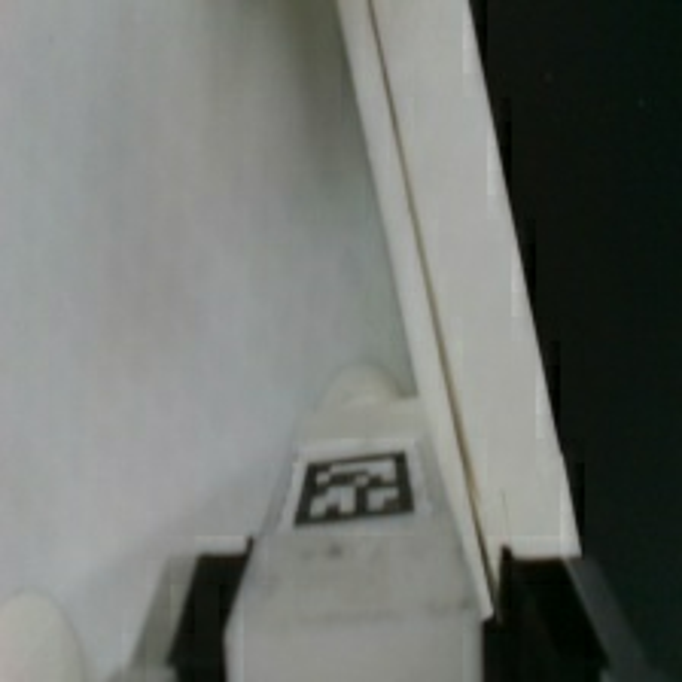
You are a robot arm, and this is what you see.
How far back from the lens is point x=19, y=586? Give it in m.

Roughly 0.152m

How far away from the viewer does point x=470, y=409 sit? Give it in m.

Roughly 0.117m

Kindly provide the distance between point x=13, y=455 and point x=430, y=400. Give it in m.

Roughly 0.128m

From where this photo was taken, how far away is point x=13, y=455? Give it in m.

Roughly 0.149m

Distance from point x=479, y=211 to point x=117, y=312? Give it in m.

Roughly 0.105m

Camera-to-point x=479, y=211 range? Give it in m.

Roughly 0.113m

